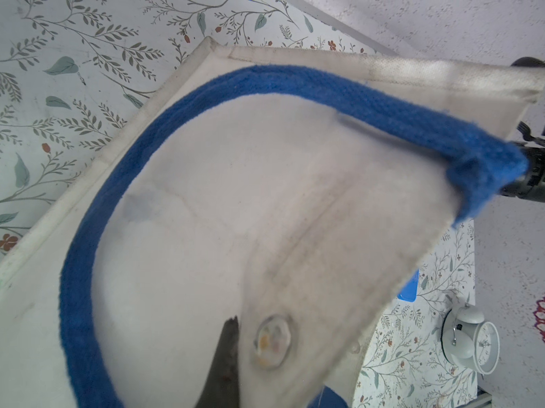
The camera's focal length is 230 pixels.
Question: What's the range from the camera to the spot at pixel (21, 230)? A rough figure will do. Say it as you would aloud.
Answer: two hundred one millimetres

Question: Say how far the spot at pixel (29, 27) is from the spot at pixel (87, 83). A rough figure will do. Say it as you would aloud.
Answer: seventy millimetres

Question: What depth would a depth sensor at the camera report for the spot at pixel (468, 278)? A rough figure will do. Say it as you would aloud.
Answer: six hundred thirty-one millimetres

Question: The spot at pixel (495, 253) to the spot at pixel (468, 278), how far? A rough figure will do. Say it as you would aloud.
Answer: one hundred twenty-three millimetres

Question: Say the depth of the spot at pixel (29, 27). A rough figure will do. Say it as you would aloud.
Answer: two hundred eight millimetres

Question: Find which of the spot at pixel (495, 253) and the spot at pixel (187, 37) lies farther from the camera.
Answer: the spot at pixel (495, 253)

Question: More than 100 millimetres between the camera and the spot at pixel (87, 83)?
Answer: yep

